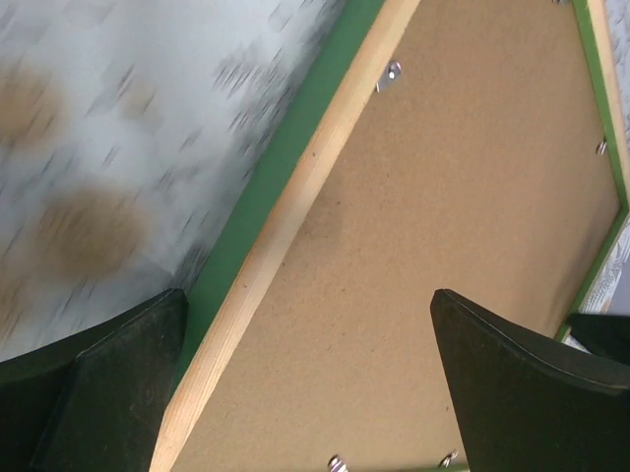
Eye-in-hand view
Now determine: the surface at (x=364, y=65) or the surface at (x=458, y=105), which is farther from the camera? the surface at (x=458, y=105)
How far is the surface at (x=457, y=223) located from the surface at (x=323, y=280)? 104 millimetres
Which sits closer to the camera, the surface at (x=236, y=200) or the surface at (x=457, y=223), in this frame? the surface at (x=236, y=200)
For this image, determine the depth of the surface at (x=116, y=314). 139 millimetres
From where the camera is, is the surface at (x=332, y=96) the more distant one compared to the surface at (x=323, y=280)? no
